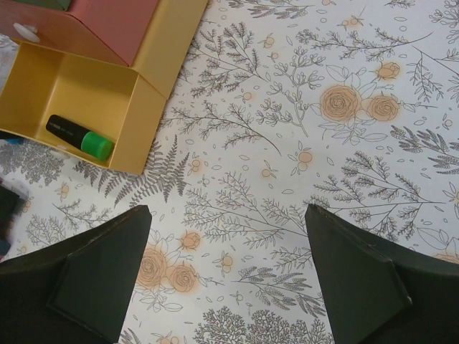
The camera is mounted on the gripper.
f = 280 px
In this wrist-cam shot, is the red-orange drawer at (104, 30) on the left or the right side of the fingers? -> left
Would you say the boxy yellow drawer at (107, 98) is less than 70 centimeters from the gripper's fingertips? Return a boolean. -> true
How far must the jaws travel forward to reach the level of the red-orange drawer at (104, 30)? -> approximately 15.0 centimeters
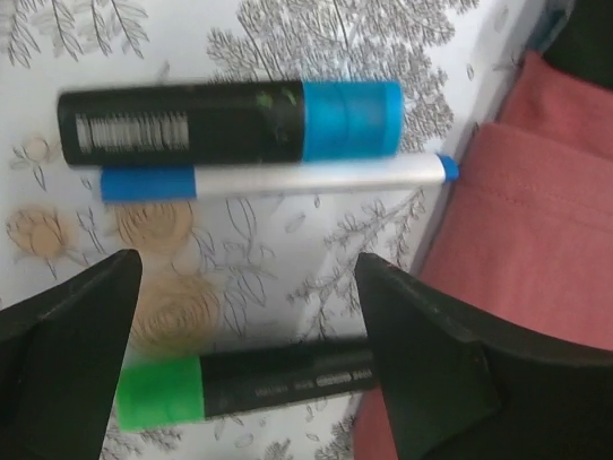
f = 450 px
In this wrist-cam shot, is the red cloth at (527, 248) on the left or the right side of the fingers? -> right
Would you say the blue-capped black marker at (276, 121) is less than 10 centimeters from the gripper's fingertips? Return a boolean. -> true
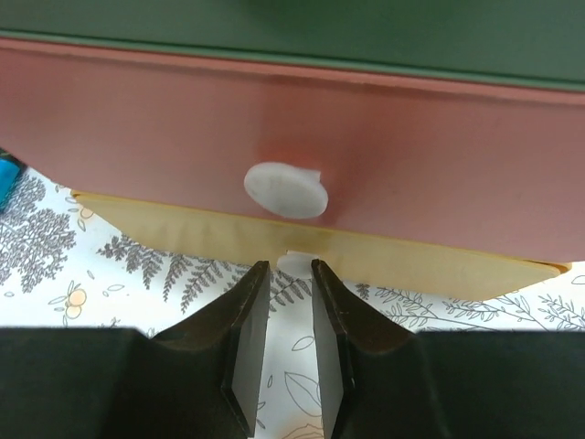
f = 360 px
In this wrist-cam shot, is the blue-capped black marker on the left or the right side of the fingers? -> left
